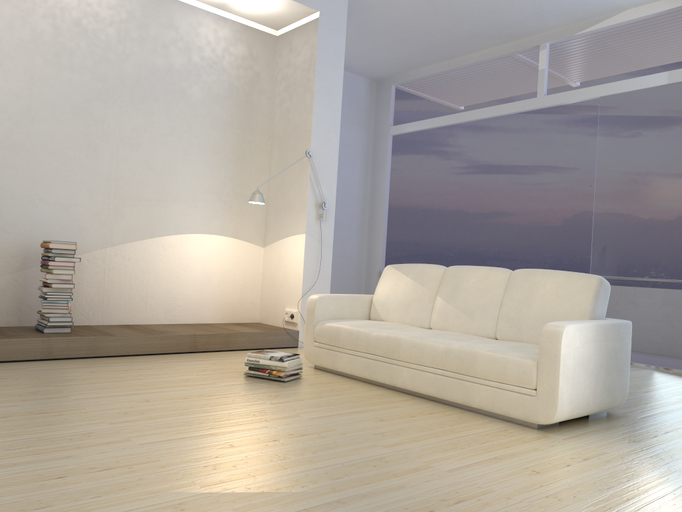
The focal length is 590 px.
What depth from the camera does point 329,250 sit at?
230 inches

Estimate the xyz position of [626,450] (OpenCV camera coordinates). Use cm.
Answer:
(136, 93, 282)

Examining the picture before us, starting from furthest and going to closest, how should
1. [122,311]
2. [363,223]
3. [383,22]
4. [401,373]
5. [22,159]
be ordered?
[363,223], [383,22], [122,311], [22,159], [401,373]

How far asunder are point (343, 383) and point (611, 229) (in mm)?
3578

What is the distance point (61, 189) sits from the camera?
4.88 m

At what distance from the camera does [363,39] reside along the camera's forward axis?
23.6 feet

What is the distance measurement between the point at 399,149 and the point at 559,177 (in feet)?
10.3

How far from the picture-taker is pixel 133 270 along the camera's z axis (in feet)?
17.4

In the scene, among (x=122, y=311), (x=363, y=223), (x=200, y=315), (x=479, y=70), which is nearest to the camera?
(x=122, y=311)

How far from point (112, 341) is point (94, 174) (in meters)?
1.51

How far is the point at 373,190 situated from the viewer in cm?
871

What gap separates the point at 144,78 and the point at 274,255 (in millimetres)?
2058

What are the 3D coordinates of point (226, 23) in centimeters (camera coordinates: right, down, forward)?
(-113, -229, 583)

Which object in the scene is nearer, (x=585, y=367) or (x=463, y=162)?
(x=585, y=367)

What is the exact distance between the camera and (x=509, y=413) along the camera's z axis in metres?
3.21

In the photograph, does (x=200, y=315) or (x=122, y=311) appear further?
(x=200, y=315)

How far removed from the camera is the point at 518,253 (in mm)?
11470

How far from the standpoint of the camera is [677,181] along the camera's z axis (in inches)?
220

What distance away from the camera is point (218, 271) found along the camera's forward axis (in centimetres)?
584

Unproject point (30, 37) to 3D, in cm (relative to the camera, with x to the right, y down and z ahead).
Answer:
(-247, -174, 471)

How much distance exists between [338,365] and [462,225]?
787 centimetres

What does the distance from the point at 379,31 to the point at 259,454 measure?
5.72 m

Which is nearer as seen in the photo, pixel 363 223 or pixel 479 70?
pixel 479 70
